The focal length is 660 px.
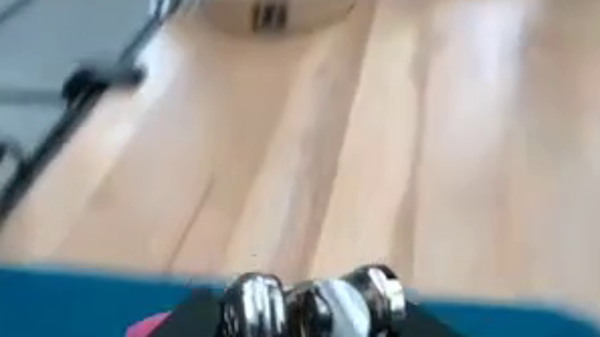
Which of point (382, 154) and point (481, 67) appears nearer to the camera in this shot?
point (382, 154)

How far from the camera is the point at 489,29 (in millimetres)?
531

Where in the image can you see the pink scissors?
(146,331)

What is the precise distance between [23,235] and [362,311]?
0.314m

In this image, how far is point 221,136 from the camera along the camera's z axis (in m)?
0.427

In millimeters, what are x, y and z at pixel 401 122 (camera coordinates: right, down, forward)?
(63, -29, 430)

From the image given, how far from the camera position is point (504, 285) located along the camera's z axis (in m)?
0.312

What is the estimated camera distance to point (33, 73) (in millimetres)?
2340

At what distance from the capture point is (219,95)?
469mm

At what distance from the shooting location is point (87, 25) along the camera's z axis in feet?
8.757

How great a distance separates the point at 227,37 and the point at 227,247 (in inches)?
10.10

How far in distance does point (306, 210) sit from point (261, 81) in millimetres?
152

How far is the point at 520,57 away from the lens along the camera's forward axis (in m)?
0.492

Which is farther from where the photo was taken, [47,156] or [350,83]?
[350,83]

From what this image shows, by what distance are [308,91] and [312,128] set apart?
48mm

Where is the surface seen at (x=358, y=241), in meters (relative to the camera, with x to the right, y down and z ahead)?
(0.029, 0.038, 0.341)

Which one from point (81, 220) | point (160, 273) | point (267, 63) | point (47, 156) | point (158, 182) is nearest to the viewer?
point (160, 273)

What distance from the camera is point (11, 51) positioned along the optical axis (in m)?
2.501
